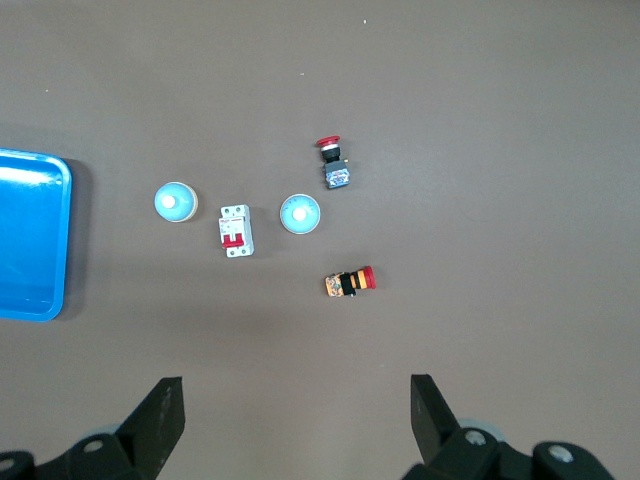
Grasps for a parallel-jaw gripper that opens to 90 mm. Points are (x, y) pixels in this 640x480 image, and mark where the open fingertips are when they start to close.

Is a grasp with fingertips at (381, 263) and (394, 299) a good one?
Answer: No

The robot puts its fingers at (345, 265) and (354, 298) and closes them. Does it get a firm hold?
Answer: Yes

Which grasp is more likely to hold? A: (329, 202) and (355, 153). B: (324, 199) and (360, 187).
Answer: A

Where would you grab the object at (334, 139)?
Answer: [[316, 168], [350, 159]]

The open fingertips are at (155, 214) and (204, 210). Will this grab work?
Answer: Yes

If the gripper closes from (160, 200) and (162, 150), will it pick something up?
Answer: No

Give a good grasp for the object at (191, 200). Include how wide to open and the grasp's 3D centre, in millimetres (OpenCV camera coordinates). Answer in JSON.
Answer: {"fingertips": [[177, 226], [180, 176]], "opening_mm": 79, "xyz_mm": [-228, -63, 614]}

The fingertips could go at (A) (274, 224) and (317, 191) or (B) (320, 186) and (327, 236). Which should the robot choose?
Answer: A

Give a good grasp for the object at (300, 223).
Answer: [[297, 188], [303, 239]]

